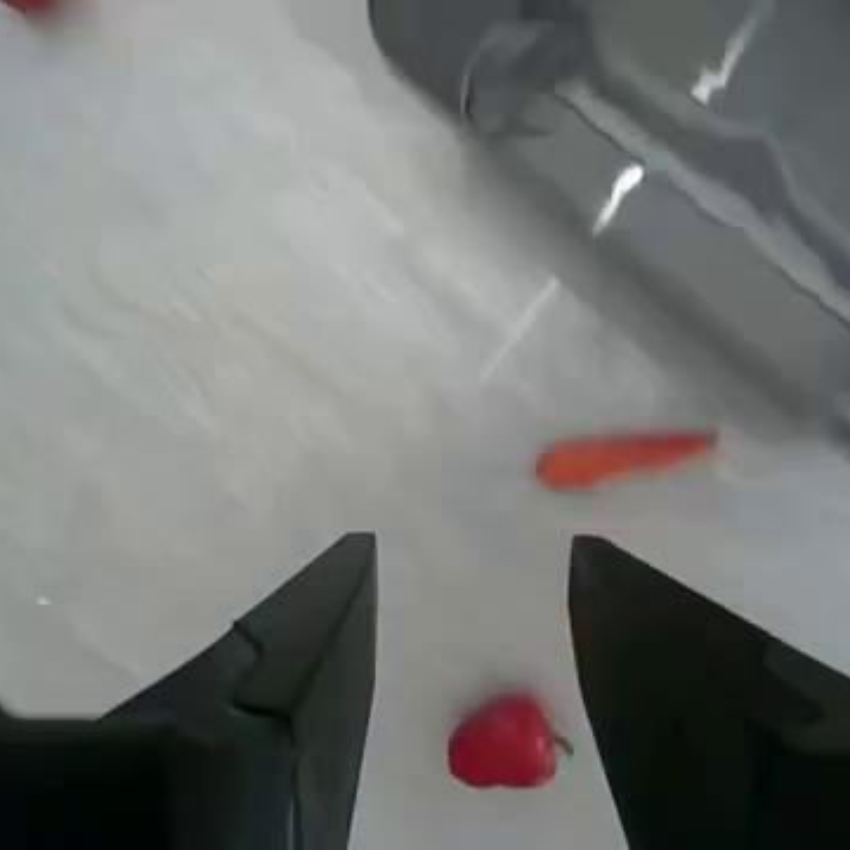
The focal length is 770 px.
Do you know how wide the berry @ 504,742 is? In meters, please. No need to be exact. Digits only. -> 0.04
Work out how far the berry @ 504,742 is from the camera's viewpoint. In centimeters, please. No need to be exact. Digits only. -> 25
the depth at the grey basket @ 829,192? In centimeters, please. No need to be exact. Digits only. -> 23
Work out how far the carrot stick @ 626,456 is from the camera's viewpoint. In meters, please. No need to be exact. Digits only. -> 0.25
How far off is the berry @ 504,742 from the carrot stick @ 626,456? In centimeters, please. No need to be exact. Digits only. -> 10
